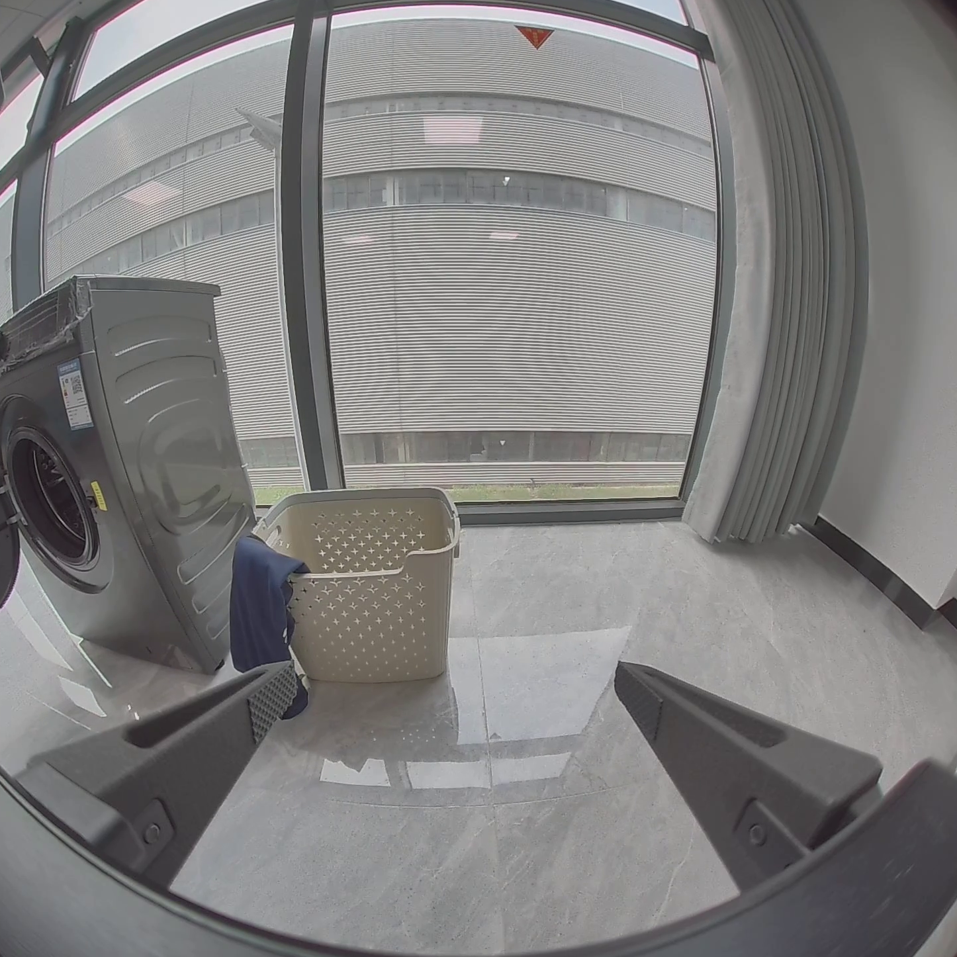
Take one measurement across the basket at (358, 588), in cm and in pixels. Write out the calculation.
Real size: about 41.0 cm
Edges: (356, 490), (361, 682)
Size in pixels = sqrt((361 - 356)^2 + (682 - 490)^2) = 192 px
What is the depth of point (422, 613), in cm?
58.2
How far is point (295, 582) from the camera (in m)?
0.524
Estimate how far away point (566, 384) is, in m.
1.152
